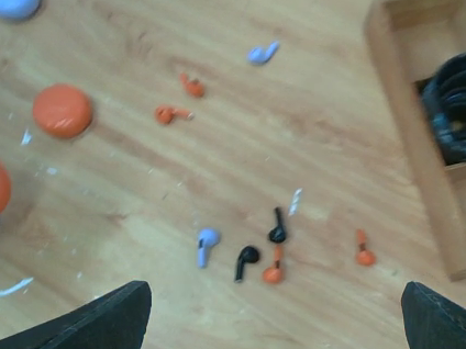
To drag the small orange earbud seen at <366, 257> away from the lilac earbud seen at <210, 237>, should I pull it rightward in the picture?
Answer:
yes
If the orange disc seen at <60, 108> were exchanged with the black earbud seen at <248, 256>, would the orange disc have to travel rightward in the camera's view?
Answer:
yes
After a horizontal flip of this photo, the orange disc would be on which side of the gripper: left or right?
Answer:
right
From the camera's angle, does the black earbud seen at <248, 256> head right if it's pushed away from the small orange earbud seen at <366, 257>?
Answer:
no
